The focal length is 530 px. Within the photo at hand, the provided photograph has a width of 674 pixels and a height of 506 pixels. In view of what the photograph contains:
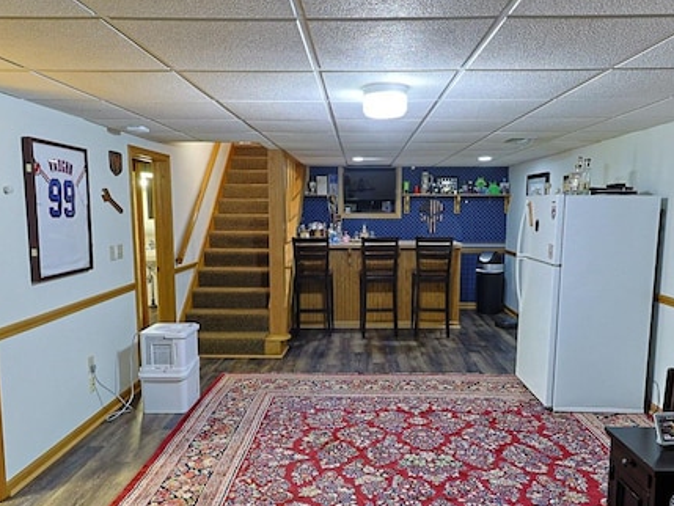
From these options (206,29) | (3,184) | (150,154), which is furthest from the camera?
(150,154)

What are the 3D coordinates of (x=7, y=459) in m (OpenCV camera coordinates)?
(-1.74, 1.10, 2.78)

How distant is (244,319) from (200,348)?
525 mm

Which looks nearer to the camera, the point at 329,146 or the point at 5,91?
the point at 5,91

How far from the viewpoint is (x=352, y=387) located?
4.34 metres

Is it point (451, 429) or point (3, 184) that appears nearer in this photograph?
point (3, 184)

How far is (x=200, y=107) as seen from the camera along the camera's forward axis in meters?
3.21

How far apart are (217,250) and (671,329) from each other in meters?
4.66

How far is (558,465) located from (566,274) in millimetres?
1373

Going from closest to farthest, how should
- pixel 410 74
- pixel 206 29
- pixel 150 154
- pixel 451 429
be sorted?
1. pixel 206 29
2. pixel 410 74
3. pixel 451 429
4. pixel 150 154

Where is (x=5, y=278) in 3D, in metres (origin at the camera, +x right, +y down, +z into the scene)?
(-1.75, 0.14, 2.84)

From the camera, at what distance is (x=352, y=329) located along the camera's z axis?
255 inches

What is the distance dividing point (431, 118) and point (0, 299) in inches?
108

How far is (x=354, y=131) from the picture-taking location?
165 inches

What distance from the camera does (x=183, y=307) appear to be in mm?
5597

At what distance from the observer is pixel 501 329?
6.46 metres

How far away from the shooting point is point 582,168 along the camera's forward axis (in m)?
4.60

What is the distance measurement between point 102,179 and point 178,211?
62.4 inches

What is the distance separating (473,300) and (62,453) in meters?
6.03

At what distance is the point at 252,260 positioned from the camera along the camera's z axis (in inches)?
246

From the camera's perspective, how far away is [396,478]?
2.84 m

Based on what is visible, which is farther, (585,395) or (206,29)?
(585,395)

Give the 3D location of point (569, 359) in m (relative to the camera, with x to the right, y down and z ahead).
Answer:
(1.70, 0.78, 3.77)
